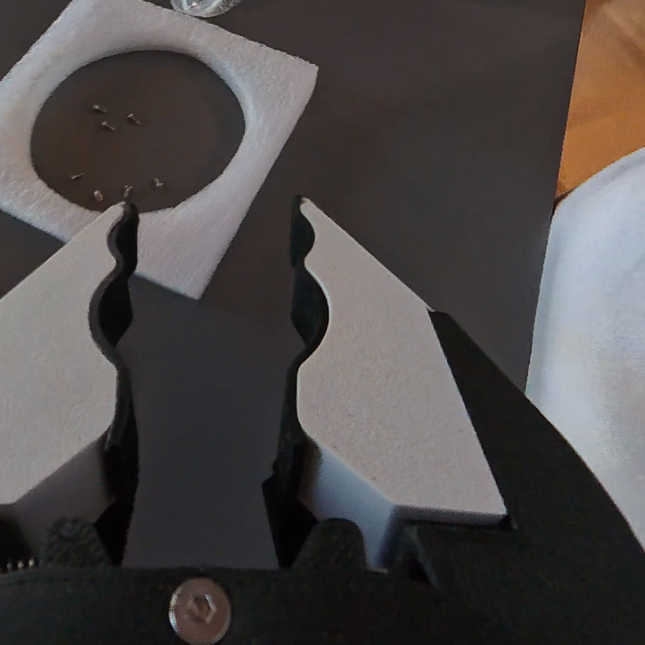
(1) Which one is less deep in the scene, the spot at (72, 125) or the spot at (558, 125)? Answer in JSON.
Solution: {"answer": "spot at (72, 125)"}
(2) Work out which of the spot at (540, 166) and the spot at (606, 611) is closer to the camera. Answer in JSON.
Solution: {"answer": "spot at (606, 611)"}
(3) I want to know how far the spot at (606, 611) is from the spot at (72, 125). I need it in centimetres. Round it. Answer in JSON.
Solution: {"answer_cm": 22}
